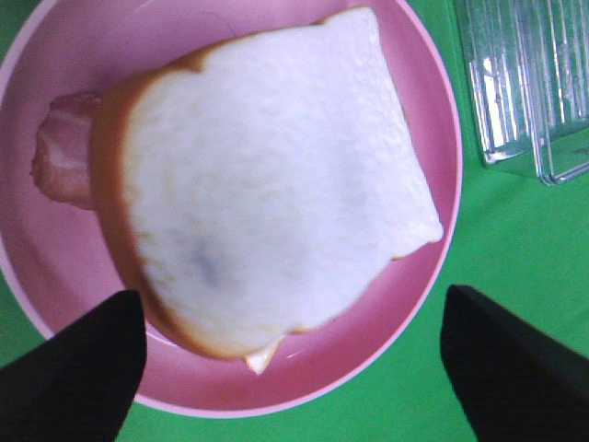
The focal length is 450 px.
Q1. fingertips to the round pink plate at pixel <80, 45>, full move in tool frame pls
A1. left by 0.079 m / up by 0.066 m / forward by 0.083 m

